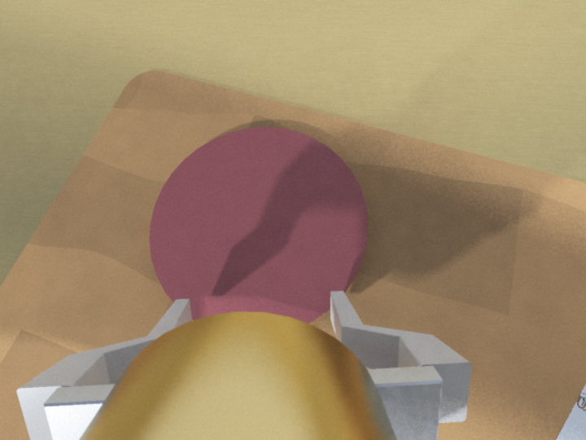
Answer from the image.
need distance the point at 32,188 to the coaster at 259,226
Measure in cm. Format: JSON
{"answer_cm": 12.2}
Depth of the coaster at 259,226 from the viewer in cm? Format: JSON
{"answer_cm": 15.0}
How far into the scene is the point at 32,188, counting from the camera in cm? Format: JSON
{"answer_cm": 17.2}
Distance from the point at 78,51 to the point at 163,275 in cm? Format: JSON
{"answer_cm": 15.5}
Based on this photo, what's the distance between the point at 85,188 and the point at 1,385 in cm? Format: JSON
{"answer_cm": 9.1}
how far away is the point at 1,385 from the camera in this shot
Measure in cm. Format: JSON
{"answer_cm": 14.0}
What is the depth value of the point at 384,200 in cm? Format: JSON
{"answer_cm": 15.4}
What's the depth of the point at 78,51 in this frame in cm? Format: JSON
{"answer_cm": 20.1}
